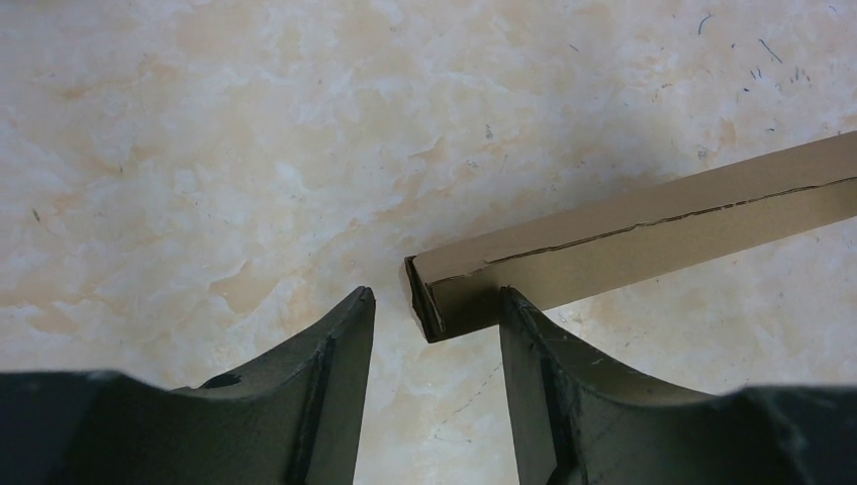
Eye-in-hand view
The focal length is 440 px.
1. Which way is the box at (x=608, y=245) from the gripper, left or right?
Right
2. How much does the wrist need to advance for the fingertips to be even with the box at (x=608, y=245)? No need to be exact.
17 mm
